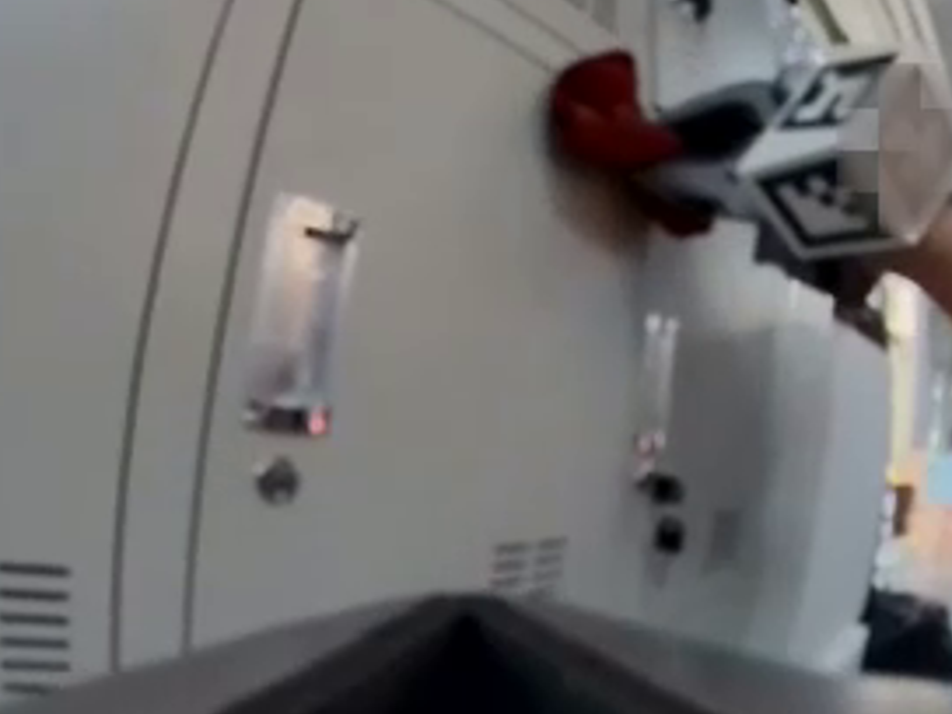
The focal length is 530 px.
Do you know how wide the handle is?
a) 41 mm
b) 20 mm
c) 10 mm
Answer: a
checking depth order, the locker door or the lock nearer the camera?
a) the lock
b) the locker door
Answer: a
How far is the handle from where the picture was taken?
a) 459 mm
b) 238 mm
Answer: b
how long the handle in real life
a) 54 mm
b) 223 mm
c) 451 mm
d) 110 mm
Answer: d
